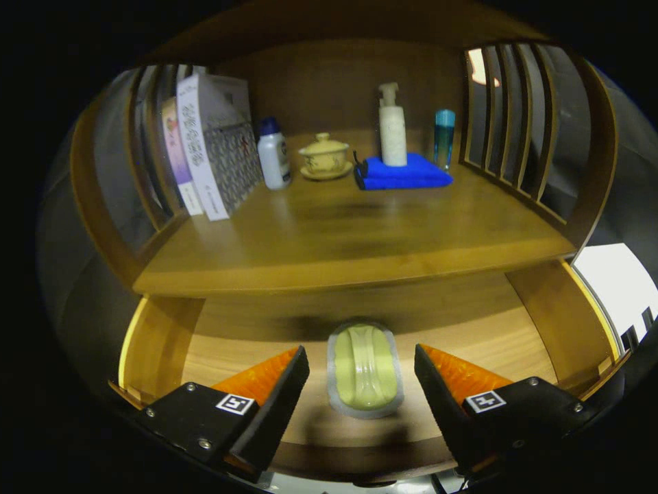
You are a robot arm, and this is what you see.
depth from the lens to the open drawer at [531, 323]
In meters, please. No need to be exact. Estimated at 0.19 m.
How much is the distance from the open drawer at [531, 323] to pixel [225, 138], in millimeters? It's about 510 mm.
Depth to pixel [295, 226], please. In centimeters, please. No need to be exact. It's 24 cm away.
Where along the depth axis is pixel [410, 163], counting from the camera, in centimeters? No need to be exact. Maybe 34 cm.
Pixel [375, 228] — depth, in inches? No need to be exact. Roughly 9 in.
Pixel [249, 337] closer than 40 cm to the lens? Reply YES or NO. YES
